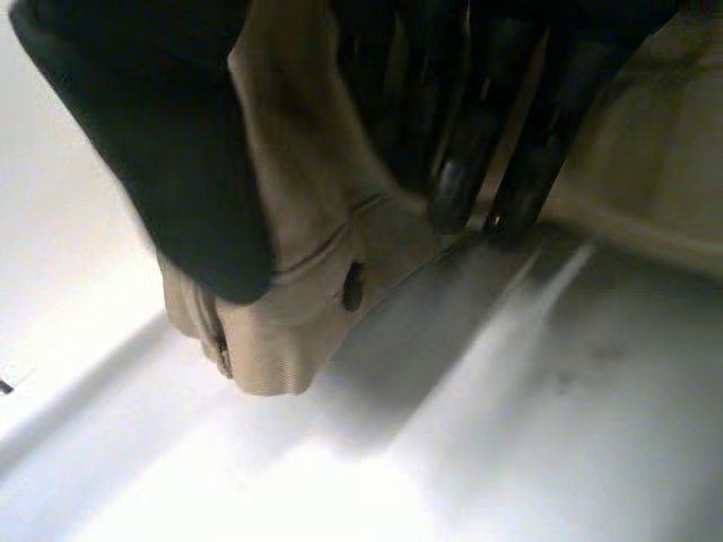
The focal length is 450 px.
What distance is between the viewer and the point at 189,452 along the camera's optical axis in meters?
0.28

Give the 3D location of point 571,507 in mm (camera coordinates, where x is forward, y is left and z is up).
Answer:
(192, -93, -105)

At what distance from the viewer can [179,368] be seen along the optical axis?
1.039ft

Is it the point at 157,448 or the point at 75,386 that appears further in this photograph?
the point at 75,386

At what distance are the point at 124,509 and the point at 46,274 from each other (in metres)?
0.23

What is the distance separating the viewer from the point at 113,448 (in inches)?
11.75

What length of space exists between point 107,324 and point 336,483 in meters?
0.26

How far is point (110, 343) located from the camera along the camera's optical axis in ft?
1.18

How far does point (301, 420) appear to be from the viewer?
260mm

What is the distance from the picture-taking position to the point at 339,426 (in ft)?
0.82

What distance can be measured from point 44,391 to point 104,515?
136 mm

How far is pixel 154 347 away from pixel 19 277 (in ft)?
0.51

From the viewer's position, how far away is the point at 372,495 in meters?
0.22

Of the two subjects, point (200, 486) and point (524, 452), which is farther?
point (200, 486)

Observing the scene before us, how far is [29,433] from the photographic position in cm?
33.3

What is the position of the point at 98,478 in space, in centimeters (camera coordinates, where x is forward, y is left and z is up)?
(28.9, 17.0, -13.9)

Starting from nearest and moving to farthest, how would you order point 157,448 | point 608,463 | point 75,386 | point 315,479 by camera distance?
point 608,463, point 315,479, point 157,448, point 75,386

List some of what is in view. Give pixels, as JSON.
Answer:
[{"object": "waistband", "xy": [282, 338]}]
